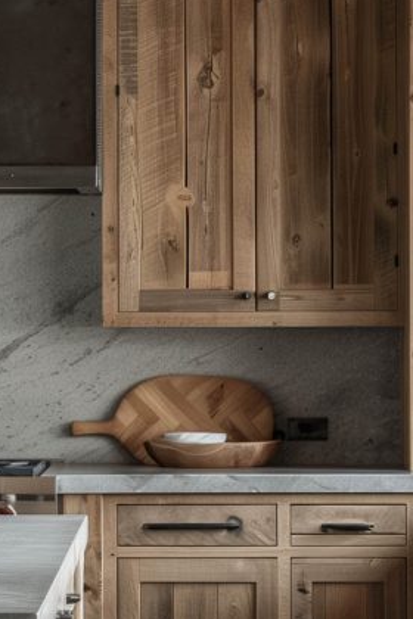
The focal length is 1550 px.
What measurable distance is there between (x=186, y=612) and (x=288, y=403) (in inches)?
35.0

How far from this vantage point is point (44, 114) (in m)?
4.70

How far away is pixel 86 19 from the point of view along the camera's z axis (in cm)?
472

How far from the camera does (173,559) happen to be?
15.0 feet

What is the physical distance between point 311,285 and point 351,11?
34.2 inches

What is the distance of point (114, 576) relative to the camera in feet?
15.0

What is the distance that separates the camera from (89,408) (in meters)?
5.16

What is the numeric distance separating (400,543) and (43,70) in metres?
1.78

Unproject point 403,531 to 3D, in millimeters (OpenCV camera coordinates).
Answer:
(578, 651, 4575)

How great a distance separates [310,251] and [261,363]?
1.65 ft

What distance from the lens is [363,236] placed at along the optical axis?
4860 mm

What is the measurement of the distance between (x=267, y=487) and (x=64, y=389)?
94 cm

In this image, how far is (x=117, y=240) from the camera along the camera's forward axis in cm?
483

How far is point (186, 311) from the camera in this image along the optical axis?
4.81 m

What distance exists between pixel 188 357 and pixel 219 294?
424 mm

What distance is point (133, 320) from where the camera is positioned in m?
4.82

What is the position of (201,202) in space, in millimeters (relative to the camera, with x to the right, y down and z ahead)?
(-16, -334, 4845)

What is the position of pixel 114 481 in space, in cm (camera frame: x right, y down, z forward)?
(-27, 50, 452)
